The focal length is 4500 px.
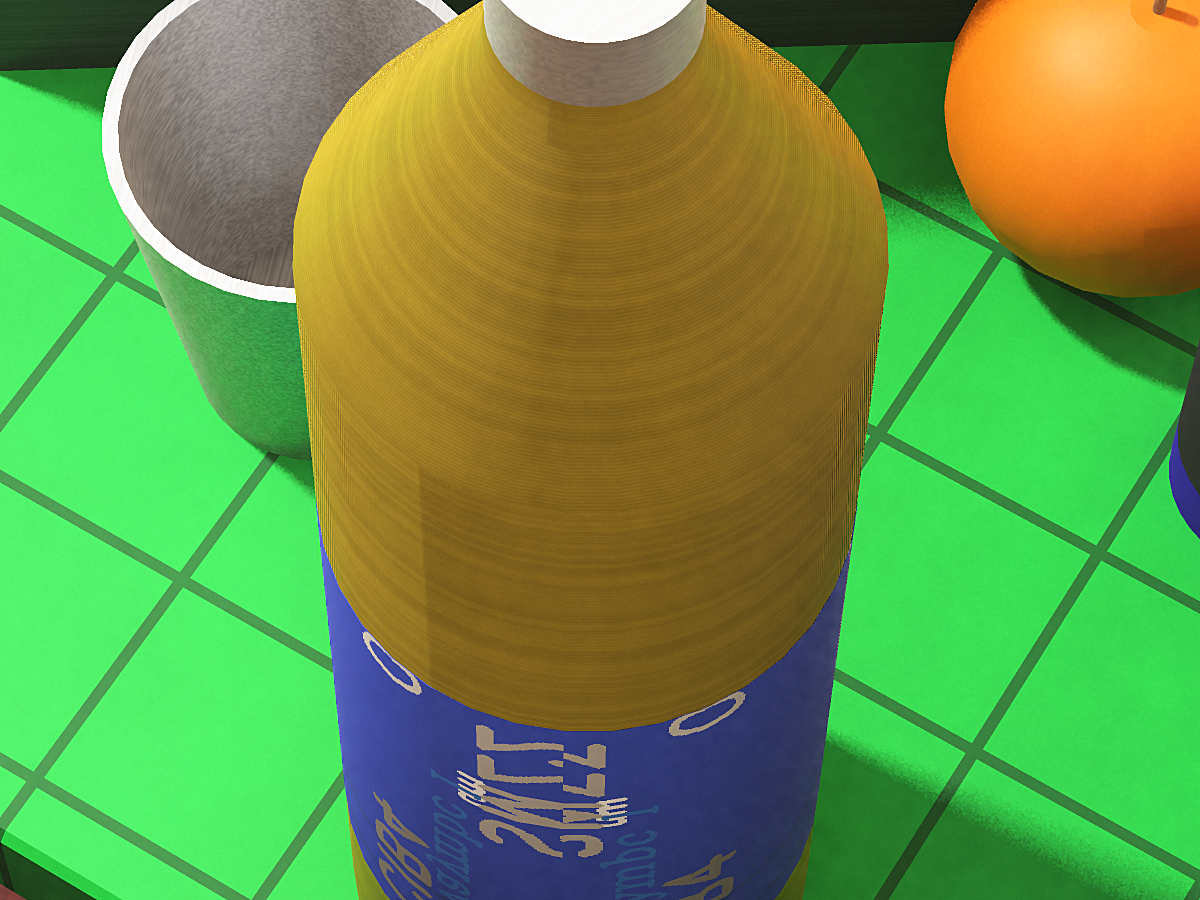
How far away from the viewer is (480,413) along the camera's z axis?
25.09 inches

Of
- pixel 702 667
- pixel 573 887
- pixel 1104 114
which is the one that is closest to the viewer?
pixel 702 667

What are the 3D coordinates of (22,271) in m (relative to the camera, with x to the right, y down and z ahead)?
(-0.119, -0.037, 0.928)

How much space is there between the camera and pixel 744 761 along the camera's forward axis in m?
0.744

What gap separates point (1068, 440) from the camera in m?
0.912

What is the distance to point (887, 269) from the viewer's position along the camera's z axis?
662 mm

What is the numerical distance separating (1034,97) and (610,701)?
22.2cm

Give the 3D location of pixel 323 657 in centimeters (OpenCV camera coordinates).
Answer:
(-5.5, 4.1, 88.8)

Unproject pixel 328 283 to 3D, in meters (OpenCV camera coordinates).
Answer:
(-0.039, -0.024, 0.651)

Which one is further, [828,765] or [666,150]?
[828,765]

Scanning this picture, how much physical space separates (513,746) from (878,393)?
0.216m

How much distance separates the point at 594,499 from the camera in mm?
642

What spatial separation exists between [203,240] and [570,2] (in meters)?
0.324

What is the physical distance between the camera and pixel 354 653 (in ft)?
2.420

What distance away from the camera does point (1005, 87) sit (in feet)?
2.893

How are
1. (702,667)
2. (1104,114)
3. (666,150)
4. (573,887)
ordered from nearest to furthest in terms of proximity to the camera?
(666,150)
(702,667)
(573,887)
(1104,114)

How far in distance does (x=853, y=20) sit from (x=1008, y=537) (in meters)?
0.120

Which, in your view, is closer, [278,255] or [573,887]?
[573,887]

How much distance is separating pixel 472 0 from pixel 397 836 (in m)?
0.218

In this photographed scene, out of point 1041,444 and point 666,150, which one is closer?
point 666,150

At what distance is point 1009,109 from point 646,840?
19.6 cm

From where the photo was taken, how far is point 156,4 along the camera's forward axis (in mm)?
930

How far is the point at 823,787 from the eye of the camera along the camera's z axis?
34.50 inches
